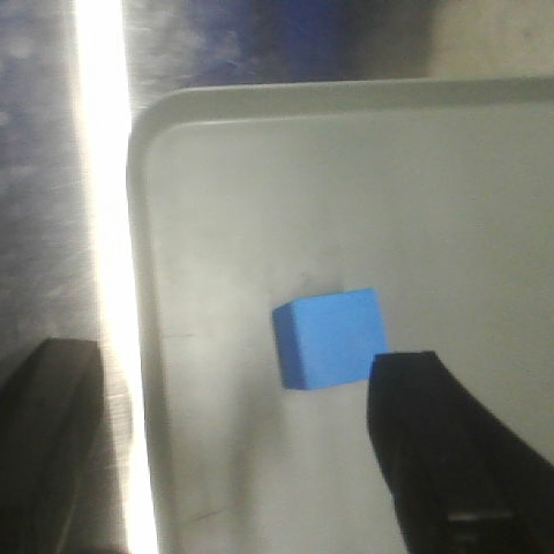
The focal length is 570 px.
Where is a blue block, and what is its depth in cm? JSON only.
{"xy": [332, 337], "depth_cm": 22.5}
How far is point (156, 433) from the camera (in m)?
0.237
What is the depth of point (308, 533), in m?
0.243
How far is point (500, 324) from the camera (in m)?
0.284
